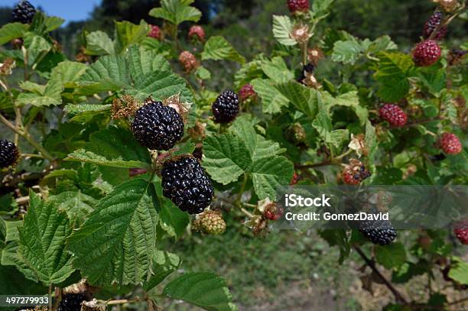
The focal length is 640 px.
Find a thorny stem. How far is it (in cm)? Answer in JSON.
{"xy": [380, 275], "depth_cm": 47.7}
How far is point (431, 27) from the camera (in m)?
0.380
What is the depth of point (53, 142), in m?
0.364
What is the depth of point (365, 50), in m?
0.399
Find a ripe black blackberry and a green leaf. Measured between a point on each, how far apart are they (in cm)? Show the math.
Ripe black blackberry: pixel (186, 184), depth ≈ 25.0 cm
Green leaf: pixel (134, 76), depth ≈ 30.1 cm
Gap across the image ≈ 5.7 cm
Depth gap = 30.1 - 25.0 = 5.1 cm
Straight-line distance = √(gap across the image² + depth gap²) = √(5.7² + 5.1²) = 7.6 cm
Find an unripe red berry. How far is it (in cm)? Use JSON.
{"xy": [427, 53], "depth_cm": 35.7}
